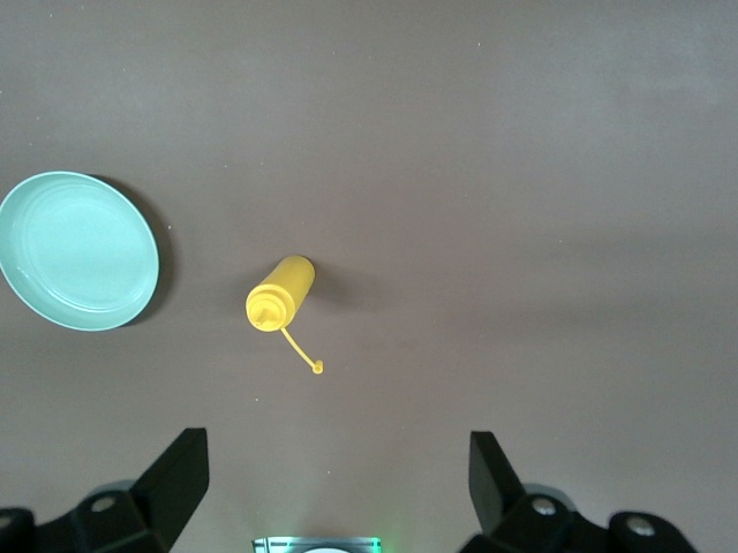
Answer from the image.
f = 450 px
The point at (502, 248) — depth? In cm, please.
55
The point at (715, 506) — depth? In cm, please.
64
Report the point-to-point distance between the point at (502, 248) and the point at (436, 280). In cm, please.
9
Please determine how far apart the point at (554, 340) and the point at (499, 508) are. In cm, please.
51
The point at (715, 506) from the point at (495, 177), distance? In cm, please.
59
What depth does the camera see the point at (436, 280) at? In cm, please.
56
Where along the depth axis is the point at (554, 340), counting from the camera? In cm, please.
58
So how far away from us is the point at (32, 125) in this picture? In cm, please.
52
